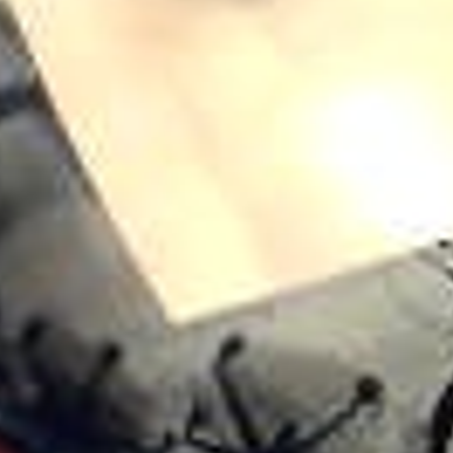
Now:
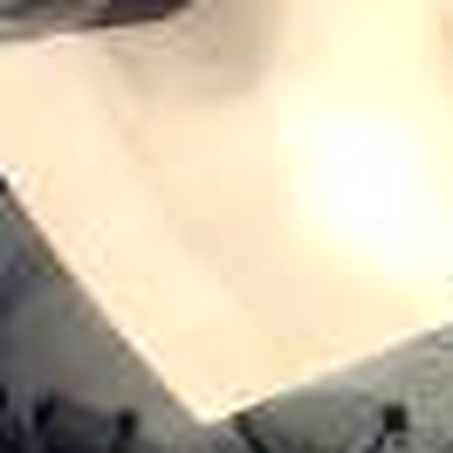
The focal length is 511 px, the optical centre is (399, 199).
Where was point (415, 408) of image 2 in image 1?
[391, 383]
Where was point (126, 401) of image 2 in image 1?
[113, 334]
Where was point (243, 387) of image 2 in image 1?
[220, 284]
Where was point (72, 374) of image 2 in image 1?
[64, 301]
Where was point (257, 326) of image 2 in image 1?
[241, 228]
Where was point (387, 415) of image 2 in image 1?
[363, 385]
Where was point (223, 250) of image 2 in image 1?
[221, 149]
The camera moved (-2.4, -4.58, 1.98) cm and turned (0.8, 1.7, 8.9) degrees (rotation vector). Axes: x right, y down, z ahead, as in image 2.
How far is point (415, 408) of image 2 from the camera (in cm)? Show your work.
Match in image 1: (391, 383)
Lens distortion: too large to triangulate
Depth by eye ≈ 135.6 cm
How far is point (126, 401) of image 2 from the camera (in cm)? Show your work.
Match in image 1: (113, 334)
Lens distortion: too large to triangulate
Depth by eye ≈ 144.1 cm
